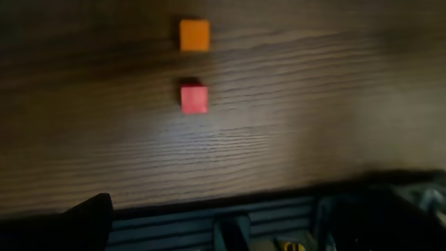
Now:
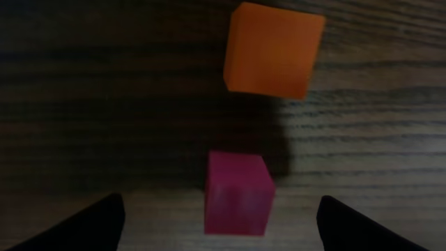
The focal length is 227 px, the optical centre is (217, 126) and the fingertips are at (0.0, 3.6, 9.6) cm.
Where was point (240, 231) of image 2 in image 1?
[197, 111]
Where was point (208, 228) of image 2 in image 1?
[184, 111]
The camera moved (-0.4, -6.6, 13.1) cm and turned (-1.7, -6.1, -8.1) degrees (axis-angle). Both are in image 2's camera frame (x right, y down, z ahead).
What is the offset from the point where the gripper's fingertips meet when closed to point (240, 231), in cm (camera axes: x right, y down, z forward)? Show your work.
Same point in image 1: (197, 111)
Lens distortion: small
With the camera's turn undone = (197, 111) rotated by (1.7, 6.1, 8.1) degrees = (224, 103)
Disparity in y = 103 − 231 = -128 px
Pixels from centre = 103 − 126 = -23 px
Depth = (focal length × move down − pixels from centre × move ahead) / disparity = (227 × (-6.6) − (-23) × 13.1) / (-128) = (-1498.2 − (-301.3)) / (-128) = -1196.9 / (-128) = 9.4 cm
Right of the camera = (x − centre x) × depth / focal length = (240 − 217) × 9.4 / 227 = 1.0 cm
Down from the camera = (y − centre y) × depth / focal length = (231 − 126) × 9.4 / 227 = 4.3 cm
Offset = (right, down, depth) − fingertips = (1.0, 4.3, 9.4) − (0.0, 3.6, 9.6) = (1.0, 0.7, -0.2) cm
If I closed now, would that point be between the fingertips? yes
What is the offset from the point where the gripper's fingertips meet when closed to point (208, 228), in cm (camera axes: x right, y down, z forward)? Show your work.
Same point in image 1: (184, 111)
Lens distortion: small
With the camera's turn undone = (184, 111) rotated by (1.7, 6.1, 8.1) degrees = (211, 102)
Disparity in y = 102 − 228 = -126 px
Pixels from centre = 102 − 126 = -24 px
Depth = (focal length × move down − pixels from centre × move ahead) / disparity = (227 × (-6.6) − (-24) × 13.1) / (-126) = (-1498.2 − (-314.4)) / (-126) = -1183.8 / (-126) = 9.4 cm
Right of the camera = (x − centre x) × depth / focal length = (208 − 217) × 9.4 / 227 = -0.4 cm
Down from the camera = (y − centre y) × depth / focal length = (228 − 126) × 9.4 / 227 = 4.2 cm
Offset = (right, down, depth) − fingertips = (-0.4, 4.2, 9.4) − (0.0, 3.6, 9.6) = (-0.4, 0.6, -0.2) cm
If I closed now, would that point be between the fingertips? yes
